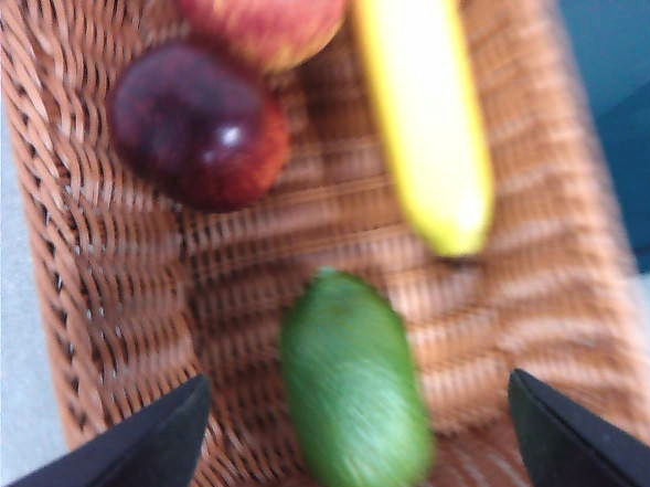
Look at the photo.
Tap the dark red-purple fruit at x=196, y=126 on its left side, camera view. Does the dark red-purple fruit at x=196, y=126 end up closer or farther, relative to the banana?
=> closer
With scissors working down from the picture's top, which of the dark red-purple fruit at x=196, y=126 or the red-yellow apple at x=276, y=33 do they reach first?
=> the red-yellow apple
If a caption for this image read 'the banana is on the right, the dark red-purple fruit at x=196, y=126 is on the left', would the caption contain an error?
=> no
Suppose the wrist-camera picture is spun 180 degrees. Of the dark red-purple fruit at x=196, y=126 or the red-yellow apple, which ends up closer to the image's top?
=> the dark red-purple fruit
